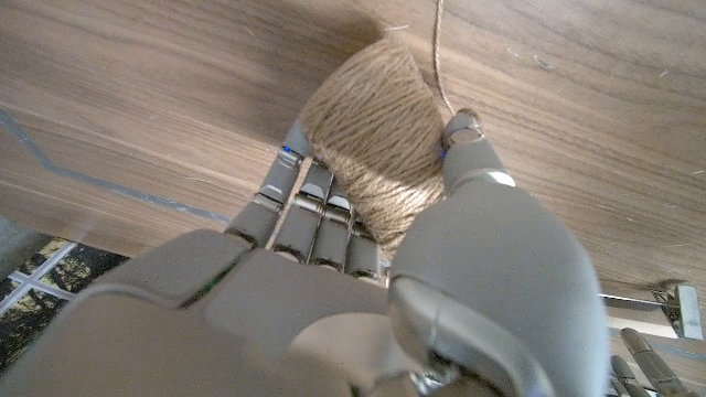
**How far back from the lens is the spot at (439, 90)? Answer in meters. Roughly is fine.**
The spot at (439, 90) sits about 0.16 m away.

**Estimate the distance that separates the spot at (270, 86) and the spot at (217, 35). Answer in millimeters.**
About 41 mm apart.

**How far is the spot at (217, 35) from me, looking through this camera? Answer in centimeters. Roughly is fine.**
Looks like 16 cm.

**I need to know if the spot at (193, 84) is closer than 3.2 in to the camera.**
No.

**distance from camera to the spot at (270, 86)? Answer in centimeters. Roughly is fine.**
About 18 cm from the camera.

